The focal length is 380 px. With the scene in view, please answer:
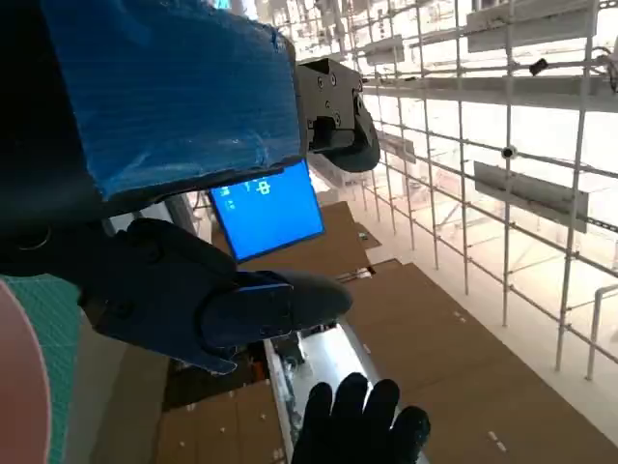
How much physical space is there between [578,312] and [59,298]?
3.509 m

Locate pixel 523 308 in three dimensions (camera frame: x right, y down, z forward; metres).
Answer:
(1.941, 0.668, 3.376)

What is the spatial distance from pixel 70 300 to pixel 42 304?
0.230 ft

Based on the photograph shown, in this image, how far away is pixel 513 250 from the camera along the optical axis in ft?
11.498

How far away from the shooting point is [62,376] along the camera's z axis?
448 millimetres

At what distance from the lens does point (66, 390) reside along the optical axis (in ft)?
1.467

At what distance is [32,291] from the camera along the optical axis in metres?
0.438

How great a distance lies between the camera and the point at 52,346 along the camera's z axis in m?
0.446

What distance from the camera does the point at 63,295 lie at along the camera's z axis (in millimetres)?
500

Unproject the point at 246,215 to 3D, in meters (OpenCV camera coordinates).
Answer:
(-0.214, -0.068, 1.330)

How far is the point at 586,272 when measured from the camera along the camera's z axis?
2.884 m

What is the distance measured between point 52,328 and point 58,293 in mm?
51

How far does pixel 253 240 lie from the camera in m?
1.371

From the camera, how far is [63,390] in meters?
0.442

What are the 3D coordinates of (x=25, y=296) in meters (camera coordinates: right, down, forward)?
(-0.318, 0.070, 0.422)
